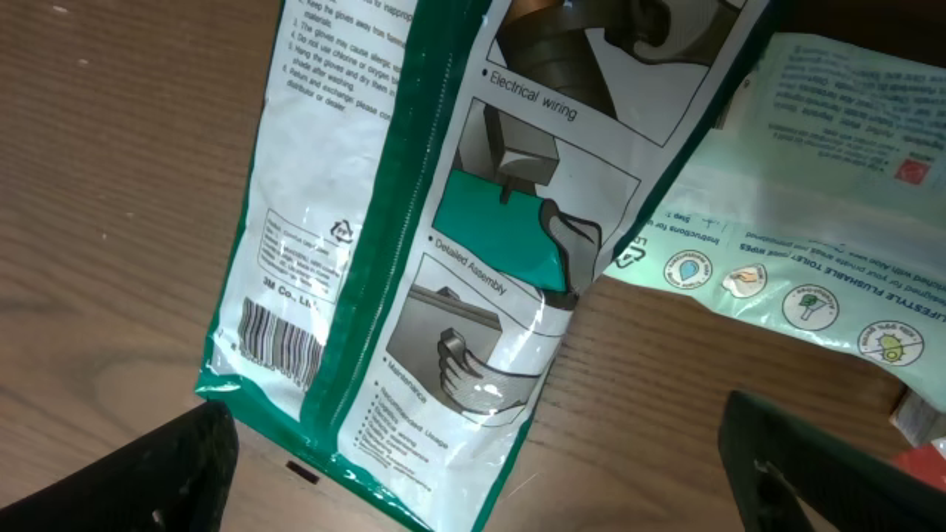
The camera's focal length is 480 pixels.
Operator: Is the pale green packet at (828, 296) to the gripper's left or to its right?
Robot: Right
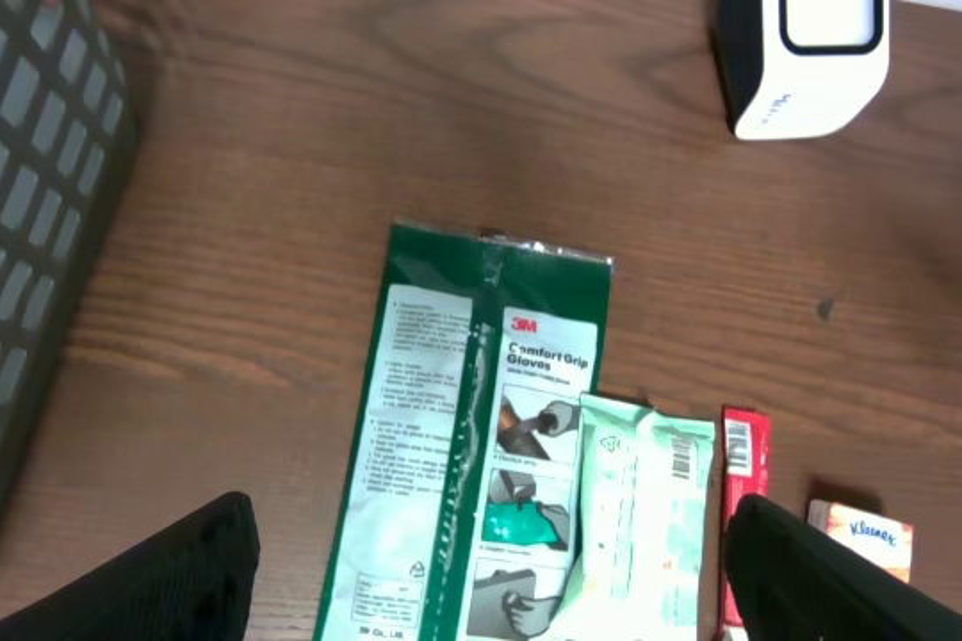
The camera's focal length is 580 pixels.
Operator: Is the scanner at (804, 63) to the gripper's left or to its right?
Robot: Right
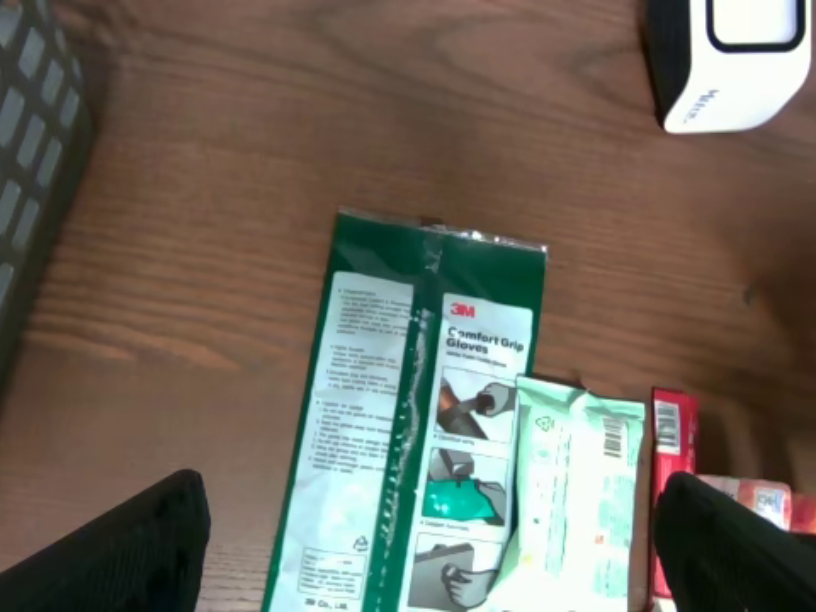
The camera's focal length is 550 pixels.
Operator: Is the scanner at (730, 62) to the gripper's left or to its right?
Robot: Right
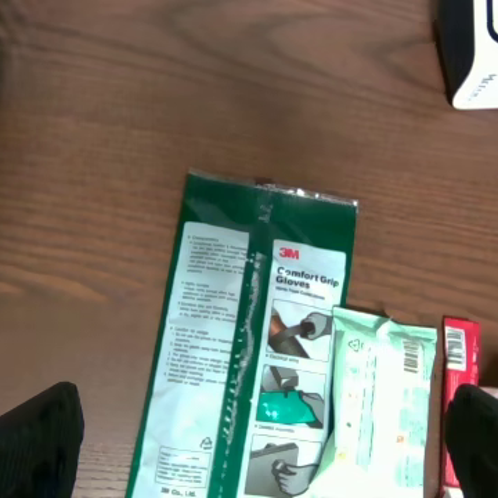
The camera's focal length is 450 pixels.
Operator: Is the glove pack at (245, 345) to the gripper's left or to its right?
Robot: Left
